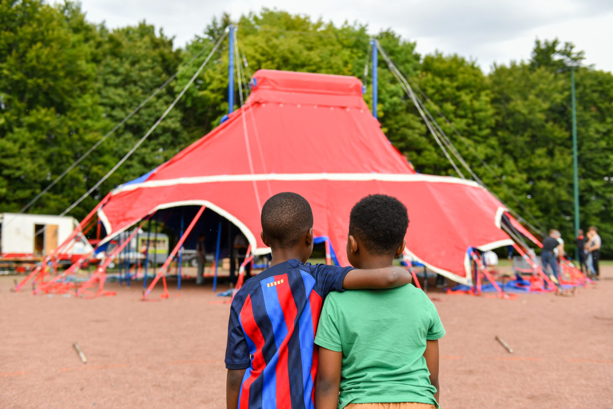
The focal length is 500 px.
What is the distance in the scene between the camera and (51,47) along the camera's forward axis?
70.8ft

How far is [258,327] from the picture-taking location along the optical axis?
166 centimetres

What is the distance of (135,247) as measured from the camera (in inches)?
814

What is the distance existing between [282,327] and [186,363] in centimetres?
352

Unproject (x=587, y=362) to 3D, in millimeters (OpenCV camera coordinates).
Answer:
(2709, 1521, 4812)

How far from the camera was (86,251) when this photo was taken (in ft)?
61.4

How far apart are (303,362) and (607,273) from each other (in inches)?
733

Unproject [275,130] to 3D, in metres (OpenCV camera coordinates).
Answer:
(-0.72, -1.73, 11.62)

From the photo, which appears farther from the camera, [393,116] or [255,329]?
[393,116]

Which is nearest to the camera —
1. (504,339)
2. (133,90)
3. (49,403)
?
(49,403)

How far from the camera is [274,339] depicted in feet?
5.43

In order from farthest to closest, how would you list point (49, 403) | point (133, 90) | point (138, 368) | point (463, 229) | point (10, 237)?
point (133, 90), point (10, 237), point (463, 229), point (138, 368), point (49, 403)

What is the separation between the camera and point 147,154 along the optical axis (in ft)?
78.1

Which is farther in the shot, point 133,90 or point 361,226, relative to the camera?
point 133,90

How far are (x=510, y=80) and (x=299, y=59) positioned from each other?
12966 millimetres

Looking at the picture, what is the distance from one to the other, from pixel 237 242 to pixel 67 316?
429 centimetres

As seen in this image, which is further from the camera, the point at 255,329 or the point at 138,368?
the point at 138,368

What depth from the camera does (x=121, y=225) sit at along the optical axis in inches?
396

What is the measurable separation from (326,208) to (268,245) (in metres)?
7.94

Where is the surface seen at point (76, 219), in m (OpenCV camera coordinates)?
(-10.50, 0.66, 22.80)

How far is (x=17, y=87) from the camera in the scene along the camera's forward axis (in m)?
21.2

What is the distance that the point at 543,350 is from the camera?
536 cm

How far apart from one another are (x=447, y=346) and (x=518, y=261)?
934 cm
